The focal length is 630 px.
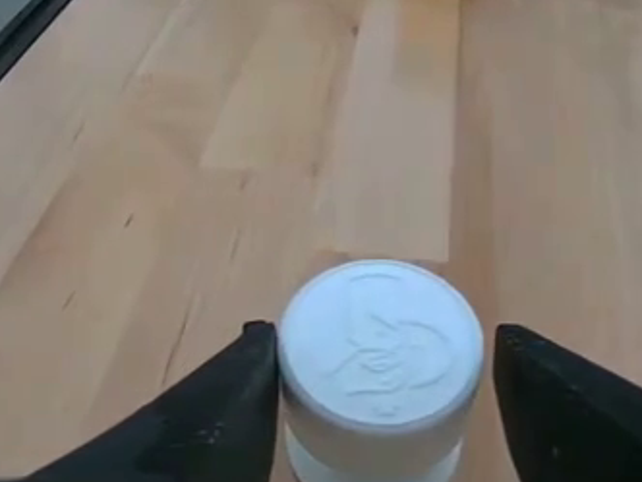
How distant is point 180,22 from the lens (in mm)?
303

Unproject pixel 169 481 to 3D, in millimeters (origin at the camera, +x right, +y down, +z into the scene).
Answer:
(-14, 22, 58)

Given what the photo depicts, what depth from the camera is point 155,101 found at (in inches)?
10.22

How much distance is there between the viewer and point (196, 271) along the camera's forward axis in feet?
0.651

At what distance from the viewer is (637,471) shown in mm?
64

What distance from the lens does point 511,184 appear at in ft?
0.721

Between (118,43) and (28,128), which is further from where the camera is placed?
(118,43)

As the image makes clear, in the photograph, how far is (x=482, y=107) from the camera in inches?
9.82

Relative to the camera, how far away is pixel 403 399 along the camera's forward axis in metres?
0.088

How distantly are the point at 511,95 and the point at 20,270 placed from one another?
194mm

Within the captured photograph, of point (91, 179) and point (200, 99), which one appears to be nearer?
point (91, 179)

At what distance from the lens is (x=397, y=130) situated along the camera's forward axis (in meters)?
0.242

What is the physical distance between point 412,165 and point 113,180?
0.355ft

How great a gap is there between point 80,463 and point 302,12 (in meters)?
0.278

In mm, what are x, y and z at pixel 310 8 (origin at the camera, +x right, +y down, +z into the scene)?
(-5, -114, 307)

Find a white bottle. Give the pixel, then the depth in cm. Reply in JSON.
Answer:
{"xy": [379, 395], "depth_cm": 8.8}

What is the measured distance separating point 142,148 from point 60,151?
31 mm

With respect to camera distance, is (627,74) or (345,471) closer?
(345,471)
